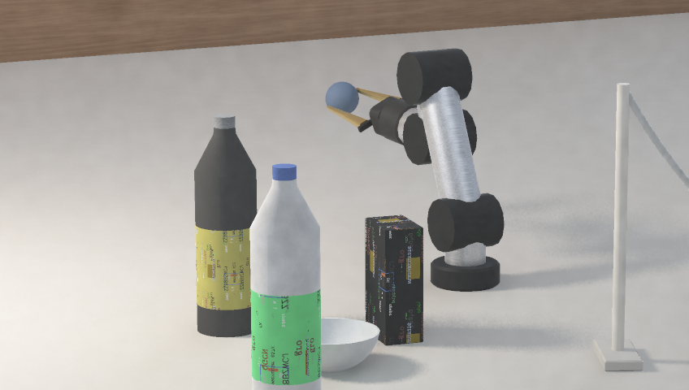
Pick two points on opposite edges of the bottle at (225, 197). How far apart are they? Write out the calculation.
True size: about 31.6 cm
Opposite edges: (225, 114), (225, 336)
Size in pixels = 336 - 114 = 222 px
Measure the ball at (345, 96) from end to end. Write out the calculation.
True size: about 5.5 cm
Opposite edges: (328, 90), (358, 101)
Size in pixels = sqrt((358 - 328)^2 + (101 - 90)^2) = 32 px
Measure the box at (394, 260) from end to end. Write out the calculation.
True size: about 18.3 cm
Opposite edges: (394, 215), (394, 344)
Size in pixels = 344 - 215 = 129 px
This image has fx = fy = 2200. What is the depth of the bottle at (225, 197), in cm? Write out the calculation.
Depth = focal length * true size / size in pixels = 2200 * 31.6 / 222 = 313.2 cm
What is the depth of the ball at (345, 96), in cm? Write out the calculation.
Depth = focal length * true size / size in pixels = 2200 * 5.5 / 32 = 378.1 cm
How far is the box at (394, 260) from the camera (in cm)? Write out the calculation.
Depth = focal length * true size / size in pixels = 2200 * 18.3 / 129 = 312.1 cm
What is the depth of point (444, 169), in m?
3.387
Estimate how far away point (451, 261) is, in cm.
338.9
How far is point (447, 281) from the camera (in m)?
3.372
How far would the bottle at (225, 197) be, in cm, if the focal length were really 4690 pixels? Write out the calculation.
Depth = focal length * true size / size in pixels = 4690 * 31.6 / 222 = 667.6 cm
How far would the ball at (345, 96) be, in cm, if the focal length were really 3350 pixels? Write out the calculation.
Depth = focal length * true size / size in pixels = 3350 * 5.5 / 32 = 575.8 cm
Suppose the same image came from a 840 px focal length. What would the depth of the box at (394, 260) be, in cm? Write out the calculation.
Depth = focal length * true size / size in pixels = 840 * 18.3 / 129 = 119.2 cm
